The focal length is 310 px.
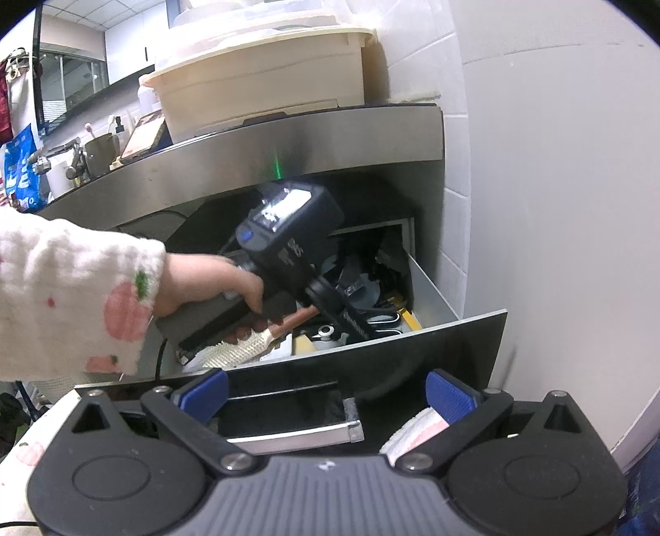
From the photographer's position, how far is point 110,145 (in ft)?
2.108

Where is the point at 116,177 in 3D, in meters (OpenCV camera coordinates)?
(-0.279, -0.159, 0.305)

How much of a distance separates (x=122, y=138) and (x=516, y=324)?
3.463 feet

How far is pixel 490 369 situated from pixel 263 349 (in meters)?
0.301

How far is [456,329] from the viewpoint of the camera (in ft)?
0.840

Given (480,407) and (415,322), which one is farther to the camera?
(415,322)

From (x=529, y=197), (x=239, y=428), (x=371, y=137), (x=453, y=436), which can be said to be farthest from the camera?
(x=371, y=137)

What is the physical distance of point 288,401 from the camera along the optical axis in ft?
0.960

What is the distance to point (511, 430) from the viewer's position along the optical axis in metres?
0.078

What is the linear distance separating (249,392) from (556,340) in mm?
292

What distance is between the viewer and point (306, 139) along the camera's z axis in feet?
1.087

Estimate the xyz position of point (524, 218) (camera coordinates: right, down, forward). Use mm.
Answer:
(175, -72, 230)

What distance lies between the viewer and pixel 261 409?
289mm

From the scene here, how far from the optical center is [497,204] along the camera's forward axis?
27.2 cm

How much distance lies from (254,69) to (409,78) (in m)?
0.270

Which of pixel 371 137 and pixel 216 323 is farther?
pixel 371 137

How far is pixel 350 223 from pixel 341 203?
0.103 metres

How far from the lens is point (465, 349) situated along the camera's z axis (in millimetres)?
271

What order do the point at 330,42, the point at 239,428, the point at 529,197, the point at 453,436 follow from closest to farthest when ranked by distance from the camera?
the point at 453,436
the point at 529,197
the point at 239,428
the point at 330,42

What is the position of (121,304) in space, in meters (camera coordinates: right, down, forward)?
(-0.162, 0.004, 0.197)

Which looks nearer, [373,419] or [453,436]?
[453,436]

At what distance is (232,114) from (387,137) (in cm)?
31.3

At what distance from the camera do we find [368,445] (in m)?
0.284
